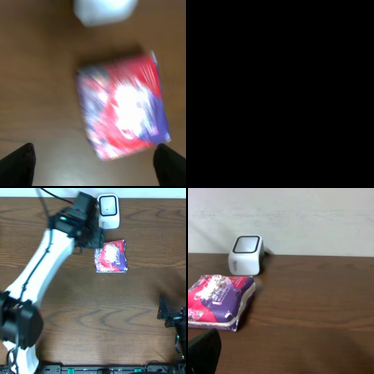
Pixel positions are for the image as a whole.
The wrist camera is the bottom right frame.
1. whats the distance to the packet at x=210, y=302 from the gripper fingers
Around 0.263 m.
